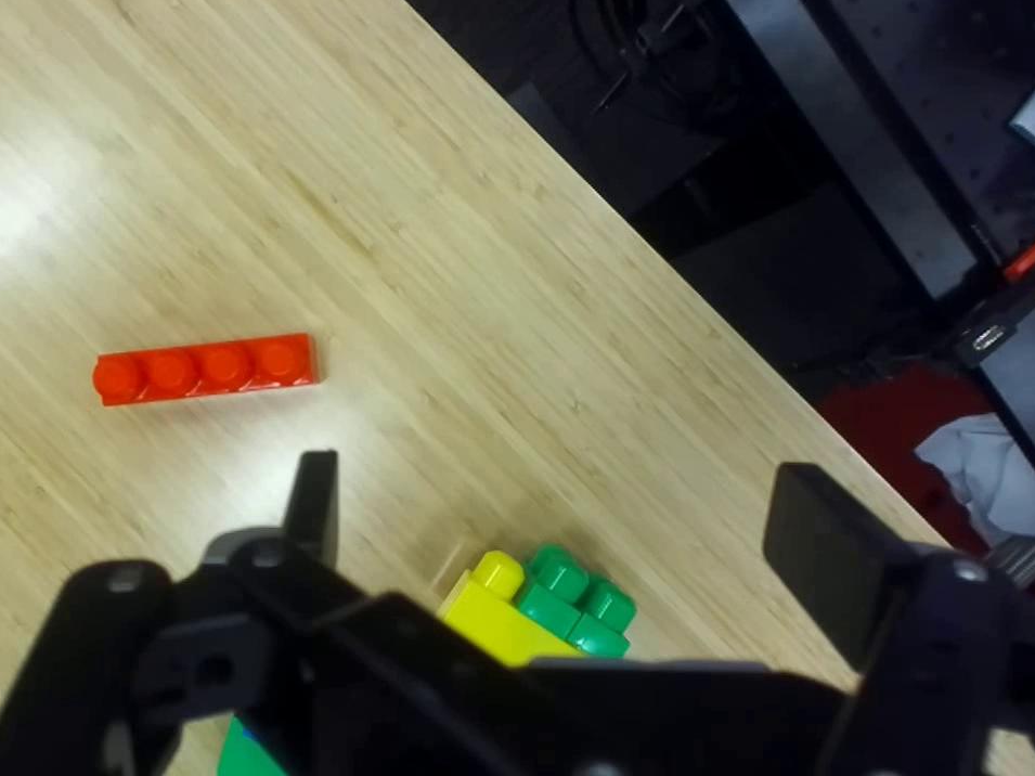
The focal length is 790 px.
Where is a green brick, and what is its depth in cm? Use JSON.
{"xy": [543, 606], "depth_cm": 43.8}
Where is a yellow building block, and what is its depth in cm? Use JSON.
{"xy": [481, 615], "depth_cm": 43.8}
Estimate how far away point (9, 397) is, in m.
0.51
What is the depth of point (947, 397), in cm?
87.0
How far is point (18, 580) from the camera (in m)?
0.51
